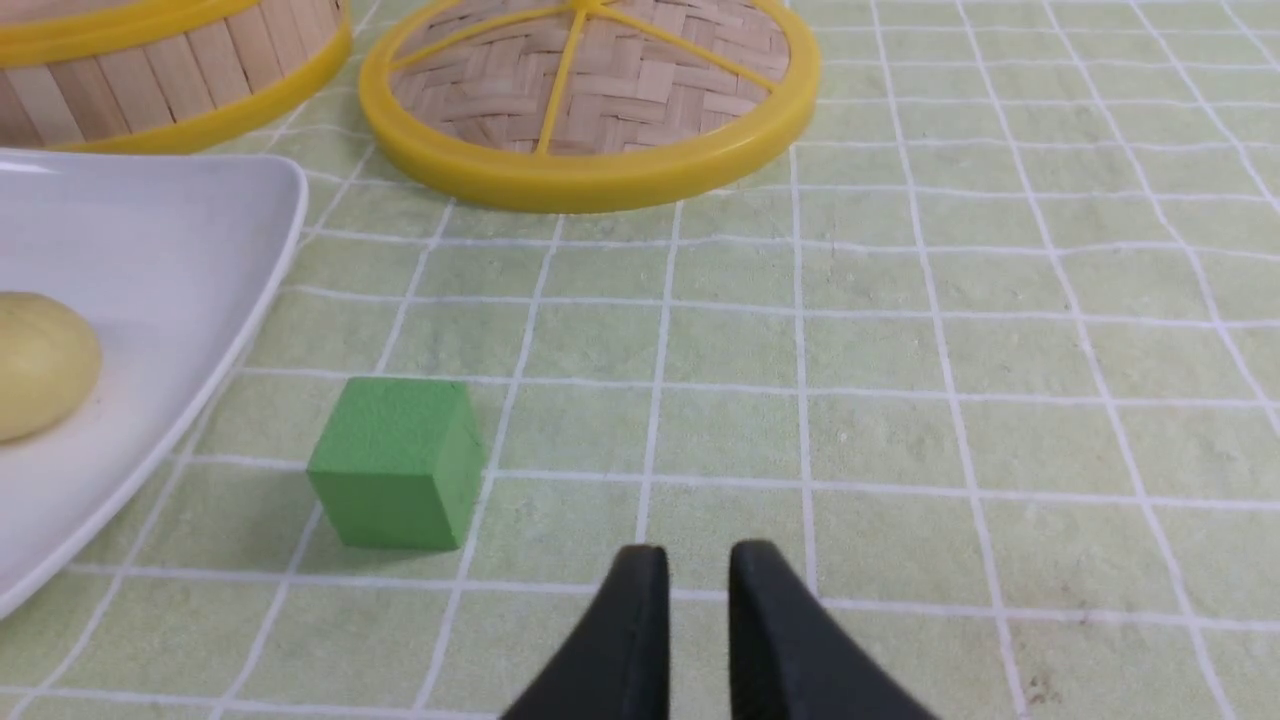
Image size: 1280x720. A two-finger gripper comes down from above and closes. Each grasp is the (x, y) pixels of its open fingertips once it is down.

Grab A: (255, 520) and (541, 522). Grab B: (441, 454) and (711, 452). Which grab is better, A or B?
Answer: A

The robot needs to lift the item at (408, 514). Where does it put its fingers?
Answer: [[275, 479], [548, 502]]

